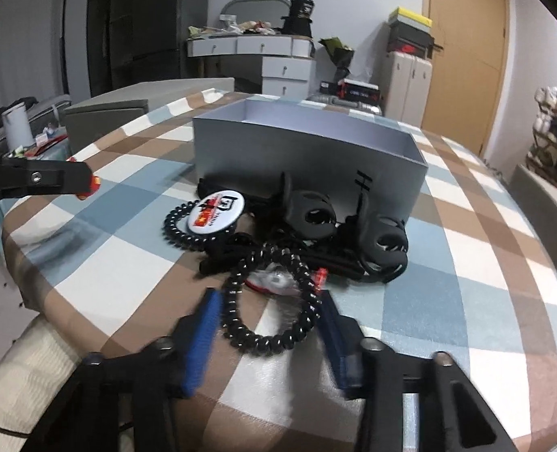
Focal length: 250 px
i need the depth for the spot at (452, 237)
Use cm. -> 19.1 centimeters
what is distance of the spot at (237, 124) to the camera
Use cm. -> 17.7 centimeters
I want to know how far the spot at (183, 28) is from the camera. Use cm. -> 142.4 centimeters
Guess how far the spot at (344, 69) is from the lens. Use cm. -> 164.1 centimeters
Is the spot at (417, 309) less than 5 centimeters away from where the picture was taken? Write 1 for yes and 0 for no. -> 0
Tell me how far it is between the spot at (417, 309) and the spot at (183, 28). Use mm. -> 2245 millimeters
